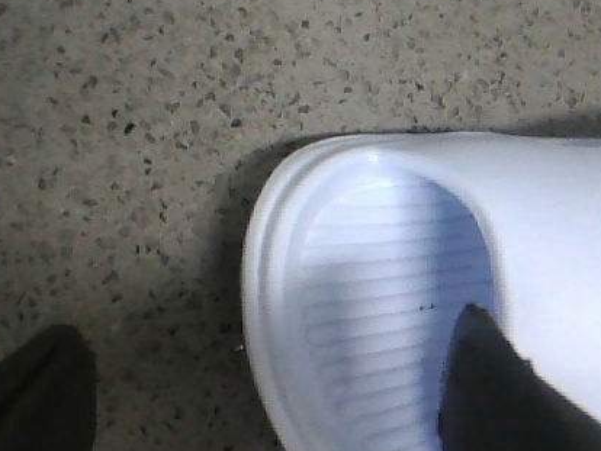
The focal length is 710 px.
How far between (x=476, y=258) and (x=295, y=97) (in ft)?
0.194

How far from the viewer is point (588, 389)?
14.9 centimetres

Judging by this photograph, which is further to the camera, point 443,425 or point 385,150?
point 385,150

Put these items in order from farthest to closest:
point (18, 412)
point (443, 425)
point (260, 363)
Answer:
point (260, 363) → point (443, 425) → point (18, 412)

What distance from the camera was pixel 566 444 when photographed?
8.3 centimetres

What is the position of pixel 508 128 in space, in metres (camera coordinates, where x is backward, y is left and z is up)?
(-0.202, -0.059, 0.027)

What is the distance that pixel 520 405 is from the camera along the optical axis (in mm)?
94

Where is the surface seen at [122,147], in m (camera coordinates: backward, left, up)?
(-0.159, 0.040, 0.018)

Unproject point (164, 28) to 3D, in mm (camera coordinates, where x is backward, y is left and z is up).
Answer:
(-165, 32, 46)

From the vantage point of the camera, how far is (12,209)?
0.148 metres

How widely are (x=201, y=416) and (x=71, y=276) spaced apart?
0.139 ft

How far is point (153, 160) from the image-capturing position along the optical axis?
0.529 feet

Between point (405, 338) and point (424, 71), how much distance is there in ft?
0.246

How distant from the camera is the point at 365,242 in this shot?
158 mm

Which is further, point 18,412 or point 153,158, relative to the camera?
point 153,158

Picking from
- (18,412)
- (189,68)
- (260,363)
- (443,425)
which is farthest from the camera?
(189,68)

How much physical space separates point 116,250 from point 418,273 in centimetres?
6.8

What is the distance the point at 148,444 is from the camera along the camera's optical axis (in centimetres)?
15.5

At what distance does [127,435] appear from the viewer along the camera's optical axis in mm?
153

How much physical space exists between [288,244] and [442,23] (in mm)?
89

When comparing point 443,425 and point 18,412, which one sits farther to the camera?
point 443,425

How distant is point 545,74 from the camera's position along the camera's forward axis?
0.687 feet

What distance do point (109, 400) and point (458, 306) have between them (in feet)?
0.261
